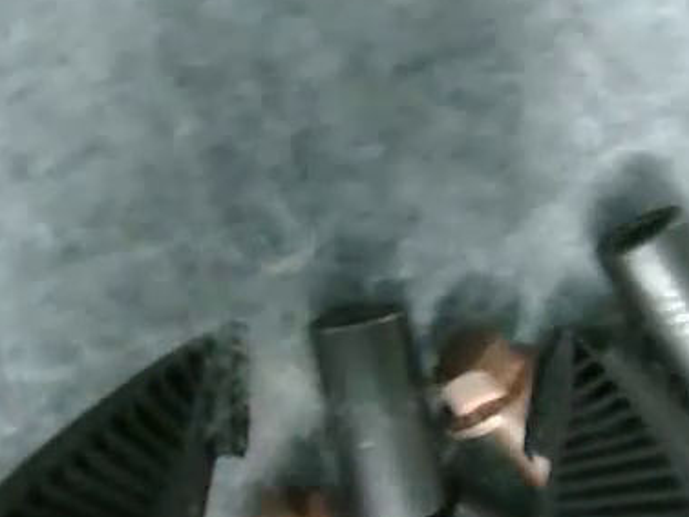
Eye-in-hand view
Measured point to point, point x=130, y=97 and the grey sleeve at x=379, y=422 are 7 cm apart.
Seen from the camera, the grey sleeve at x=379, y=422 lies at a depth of 14 cm.
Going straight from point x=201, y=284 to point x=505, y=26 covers 7 cm.
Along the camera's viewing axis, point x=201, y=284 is 15 cm out.
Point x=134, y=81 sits 14 cm from the camera.
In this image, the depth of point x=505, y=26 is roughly 15 cm.
